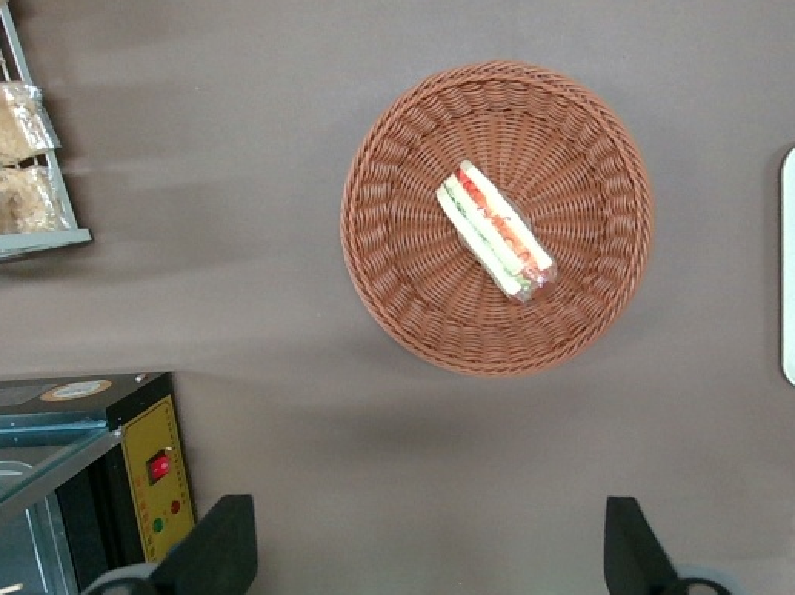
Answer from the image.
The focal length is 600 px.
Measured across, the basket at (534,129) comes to 0.291 m.
